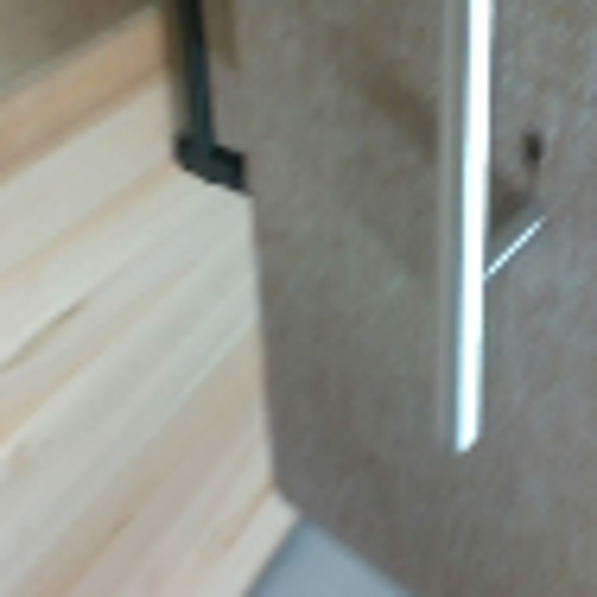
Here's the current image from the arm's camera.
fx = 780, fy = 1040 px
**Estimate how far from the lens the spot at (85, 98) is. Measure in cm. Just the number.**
48.7

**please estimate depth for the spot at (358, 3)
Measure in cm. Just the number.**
22.0

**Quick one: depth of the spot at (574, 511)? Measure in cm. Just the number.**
23.0

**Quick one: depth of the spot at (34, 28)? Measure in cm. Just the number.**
45.1

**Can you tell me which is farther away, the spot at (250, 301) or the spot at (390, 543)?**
spot at (250, 301)

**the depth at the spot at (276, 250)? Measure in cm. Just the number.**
27.2

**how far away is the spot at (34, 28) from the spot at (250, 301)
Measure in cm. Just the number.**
26.1

